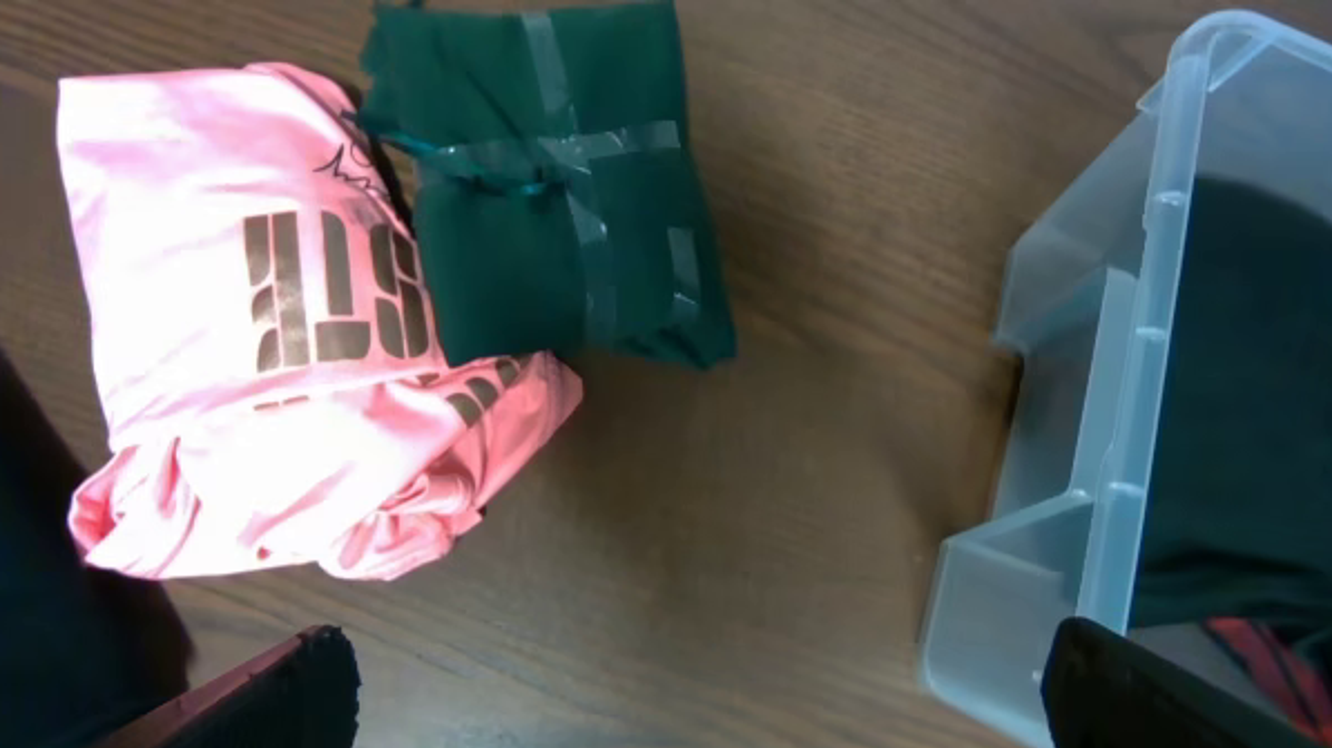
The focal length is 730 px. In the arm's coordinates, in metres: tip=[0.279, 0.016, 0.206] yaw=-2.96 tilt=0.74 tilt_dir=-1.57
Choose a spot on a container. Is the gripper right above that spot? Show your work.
Container: at (1268, 110)
Where the gripper would land: (595, 619)
Offset right in the image ≈ 0.240 m
Offset up in the image ≈ 0.191 m
Image right, in the arm's axes = (cos(yaw), sin(yaw)) = (cos(-2.96), sin(-2.96)) = (-0.984, -0.181)
Image up, in the arm's axes = (-sin(yaw), cos(yaw)) = (0.181, -0.984)
Move = offset right × image right + offset up × image up = 0.240 × (-0.984, -0.181) + 0.191 × (0.181, -0.984) = (-0.202, -0.231) m
New position = tip + move = (0.279, 0.016) + (-0.202, -0.231) = (0.077, -0.215) m
Length of the move = √((-0.202)² + (-0.231)²) = 0.307 m
Lined up (within 0.02 m)? 0.307 ≥ 0.02, so no
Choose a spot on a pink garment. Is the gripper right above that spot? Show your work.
Pink garment: at (311, 447)
Where the gripper would land: (595, 619)
Offset right in the image ≈ -0.108 m
Offset up in the image ≈ 0.059 m
Image right, in the arm's axes = (cos(yaw), sin(yaw)) = (cos(-2.96), sin(-2.96)) = (-0.984, -0.181)
Image up, in the arm's axes = (-sin(yaw), cos(yaw)) = (0.181, -0.984)
Move = offset right × image right + offset up × image up = -0.108 × (-0.984, -0.181) + 0.059 × (0.181, -0.984) = (0.117, -0.039) m
New position = tip + move = (0.279, 0.016) + (0.117, -0.039) = (0.396, -0.023) m
Length of the move = √(0.117² + (-0.039)²) = 0.123 m
Lined up (within 0.02 m)? 0.123 ≥ 0.02, so no
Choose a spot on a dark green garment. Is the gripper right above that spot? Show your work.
Dark green garment: at (534, 291)
Where the gripper would land: (595, 619)
Offset right in the image ≈ -0.032 m
Offset up in the image ≈ 0.122 m
Image right, in the arm's axes = (cos(yaw), sin(yaw)) = (cos(-2.96), sin(-2.96)) = (-0.984, -0.181)
Image up, in the arm's axes = (-sin(yaw), cos(yaw)) = (0.181, -0.984)
Move = offset right × image right + offset up × image up = -0.032 × (-0.984, -0.181) + 0.122 × (0.181, -0.984) = (0.054, -0.114) m
New position = tip + move = (0.279, 0.016) + (0.054, -0.114) = (0.333, -0.098) m
Length of the move = √(0.054² + (-0.114)²) = 0.126 m
Lined up (within 0.02 m)? 0.126 ≥ 0.02, so no
